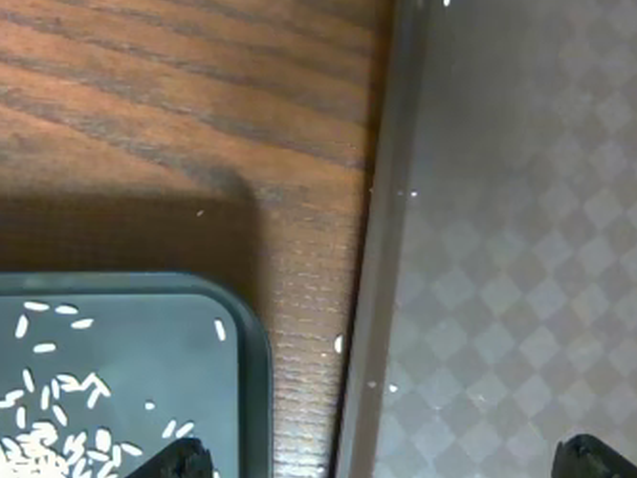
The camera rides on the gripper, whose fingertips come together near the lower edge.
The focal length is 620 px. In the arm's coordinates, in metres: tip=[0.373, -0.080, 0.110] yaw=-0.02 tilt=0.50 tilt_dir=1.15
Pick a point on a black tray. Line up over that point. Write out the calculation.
Black tray: pixel (152, 347)
Where the gripper would land: (304, 348)
Error right in the image ≈ -0.048 m
Error up in the image ≈ 0.002 m
Image right, in the arm's axes = (cos(yaw), sin(yaw)) = (cos(-0.02), sin(-0.02)) = (1.000, -0.020)
Image up, in the arm's axes = (-sin(yaw), cos(yaw)) = (0.020, 1.000)
Move = error right * image right + error up * image up = -0.048 * (1.000, -0.020) + 0.002 * (0.020, 1.000) = (-0.048, 0.003) m
Target = tip + move = (0.373, -0.080) + (-0.048, 0.003) = (0.325, -0.077) m
Length of the move = sqrt((-0.048)^2 + 0.003^2) = 0.048 m
Lined up already (within 0.02 m)? 0.048 >= 0.02, so no
